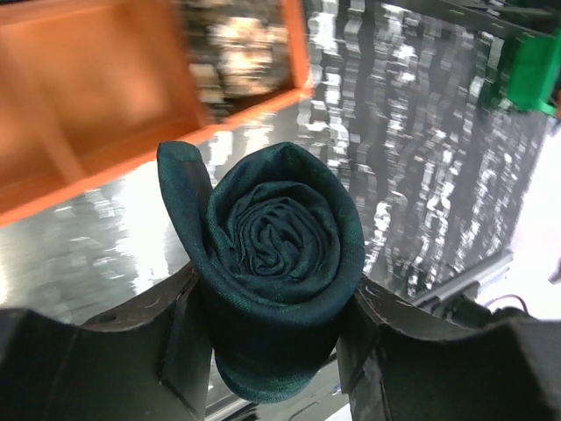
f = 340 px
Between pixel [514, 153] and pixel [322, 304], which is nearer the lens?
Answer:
Pixel [322, 304]
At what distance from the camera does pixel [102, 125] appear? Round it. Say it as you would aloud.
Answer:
Twenty-three centimetres
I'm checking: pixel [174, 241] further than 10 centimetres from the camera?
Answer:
Yep
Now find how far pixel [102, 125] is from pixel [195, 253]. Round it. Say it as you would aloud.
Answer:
Eighteen centimetres
